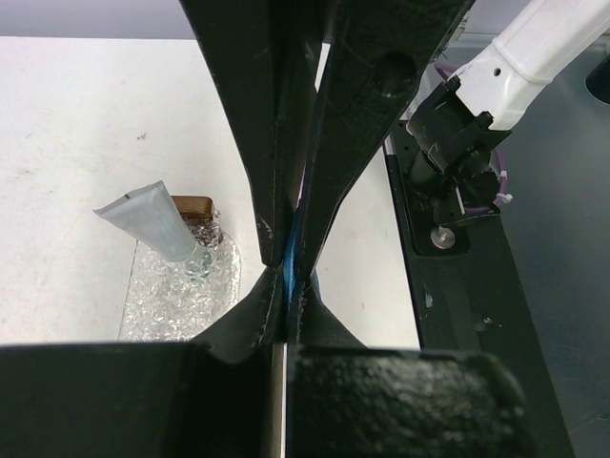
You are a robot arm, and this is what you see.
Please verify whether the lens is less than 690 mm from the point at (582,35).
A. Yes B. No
A.

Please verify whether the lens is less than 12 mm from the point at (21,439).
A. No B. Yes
A.

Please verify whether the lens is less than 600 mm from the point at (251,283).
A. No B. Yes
B.

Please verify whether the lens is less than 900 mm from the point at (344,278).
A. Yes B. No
A.

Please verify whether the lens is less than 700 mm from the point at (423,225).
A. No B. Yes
B.

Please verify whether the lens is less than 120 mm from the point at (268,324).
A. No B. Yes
B.

